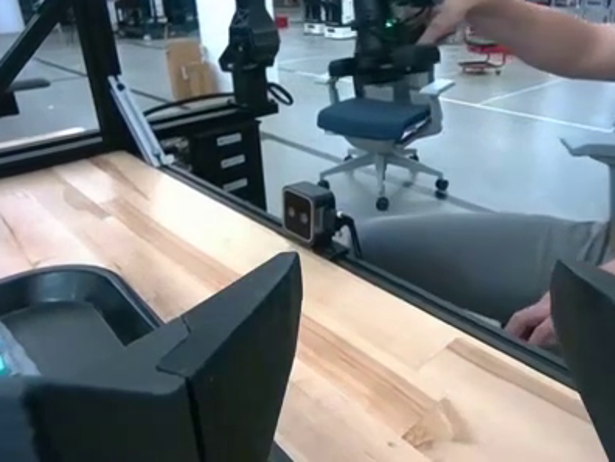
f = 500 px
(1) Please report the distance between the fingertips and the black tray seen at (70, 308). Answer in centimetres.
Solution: 37.6
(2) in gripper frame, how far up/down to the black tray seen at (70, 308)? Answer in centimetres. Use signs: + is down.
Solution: 16.3
